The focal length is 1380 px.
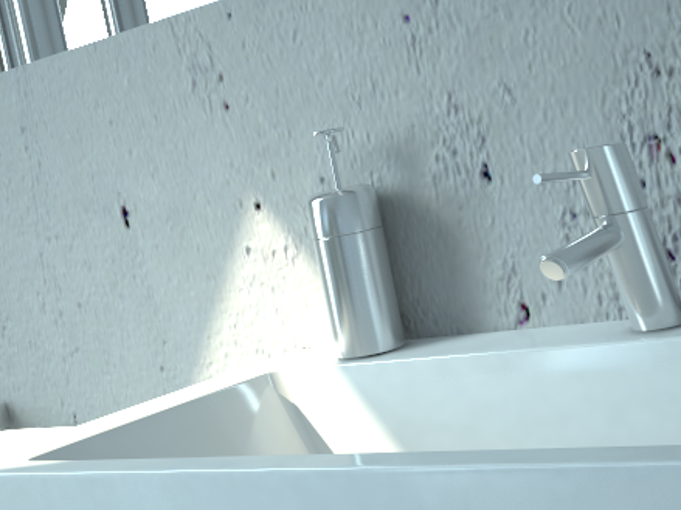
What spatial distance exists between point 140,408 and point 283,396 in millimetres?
137

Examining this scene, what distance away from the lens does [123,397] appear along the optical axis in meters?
1.46

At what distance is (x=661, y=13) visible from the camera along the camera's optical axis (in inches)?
39.9

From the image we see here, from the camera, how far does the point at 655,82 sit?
1.03m

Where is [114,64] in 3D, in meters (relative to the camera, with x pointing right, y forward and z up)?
(-0.23, 1.38, 0.19)

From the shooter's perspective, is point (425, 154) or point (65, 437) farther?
point (425, 154)

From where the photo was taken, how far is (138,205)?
4.58 ft

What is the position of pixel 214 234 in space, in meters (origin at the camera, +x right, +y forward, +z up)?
(-0.12, 1.34, 0.02)

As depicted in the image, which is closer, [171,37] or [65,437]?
[65,437]

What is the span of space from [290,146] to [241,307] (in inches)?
6.9

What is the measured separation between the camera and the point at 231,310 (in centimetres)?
134

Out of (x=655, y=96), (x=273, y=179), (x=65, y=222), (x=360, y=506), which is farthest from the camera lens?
(x=65, y=222)

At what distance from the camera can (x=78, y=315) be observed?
1.49m

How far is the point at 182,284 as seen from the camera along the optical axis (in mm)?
1377

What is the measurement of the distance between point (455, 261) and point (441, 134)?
0.11 metres

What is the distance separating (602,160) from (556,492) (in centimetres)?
35

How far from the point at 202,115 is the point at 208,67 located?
5 cm

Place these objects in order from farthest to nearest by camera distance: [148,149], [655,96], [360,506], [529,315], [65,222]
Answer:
1. [65,222]
2. [148,149]
3. [529,315]
4. [655,96]
5. [360,506]

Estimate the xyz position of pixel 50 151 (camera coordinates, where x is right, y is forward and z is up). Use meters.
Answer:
(-0.31, 1.47, 0.11)

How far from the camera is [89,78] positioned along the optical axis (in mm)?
1408

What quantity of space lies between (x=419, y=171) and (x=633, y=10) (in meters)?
0.24

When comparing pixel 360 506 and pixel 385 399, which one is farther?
pixel 385 399

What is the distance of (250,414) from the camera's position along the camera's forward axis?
3.84 ft
